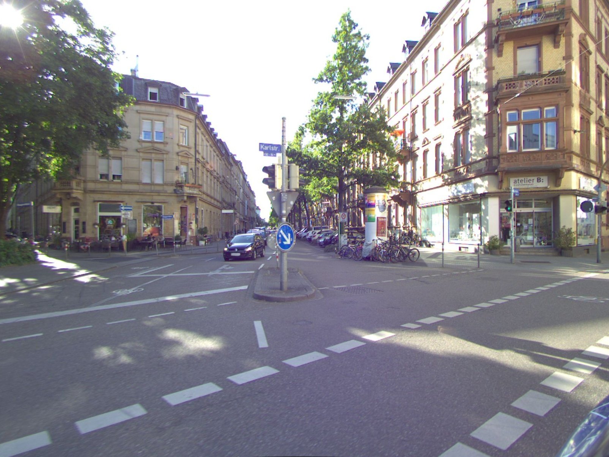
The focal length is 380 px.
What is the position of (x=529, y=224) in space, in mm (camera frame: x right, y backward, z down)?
(13118, -22281, -201)

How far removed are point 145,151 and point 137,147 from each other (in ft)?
2.39

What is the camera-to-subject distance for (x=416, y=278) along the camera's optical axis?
1200cm

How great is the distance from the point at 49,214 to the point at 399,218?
35.2 meters

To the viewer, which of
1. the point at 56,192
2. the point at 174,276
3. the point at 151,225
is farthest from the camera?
the point at 151,225

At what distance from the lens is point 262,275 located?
11.5m

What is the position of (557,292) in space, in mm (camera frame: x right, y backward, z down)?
(5963, -9021, 1442)

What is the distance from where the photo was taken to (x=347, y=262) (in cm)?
1918

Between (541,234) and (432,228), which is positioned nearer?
(541,234)

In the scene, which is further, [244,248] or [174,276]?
[244,248]

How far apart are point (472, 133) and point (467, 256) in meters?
8.05

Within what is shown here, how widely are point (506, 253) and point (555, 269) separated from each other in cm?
646

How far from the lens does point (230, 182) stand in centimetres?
6661

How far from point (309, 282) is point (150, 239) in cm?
2490

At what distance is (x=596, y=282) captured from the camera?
1075 cm

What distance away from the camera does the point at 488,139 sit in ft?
72.1

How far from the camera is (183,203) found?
35.0m

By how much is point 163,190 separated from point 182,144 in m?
4.60

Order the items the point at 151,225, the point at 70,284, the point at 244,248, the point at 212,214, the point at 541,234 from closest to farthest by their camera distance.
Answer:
the point at 70,284
the point at 244,248
the point at 541,234
the point at 151,225
the point at 212,214

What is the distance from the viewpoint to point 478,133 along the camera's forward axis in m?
23.0

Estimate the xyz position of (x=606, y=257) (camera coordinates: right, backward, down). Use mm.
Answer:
(15558, -19706, 1422)

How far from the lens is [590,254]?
20.1 meters

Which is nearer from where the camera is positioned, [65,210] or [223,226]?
[65,210]
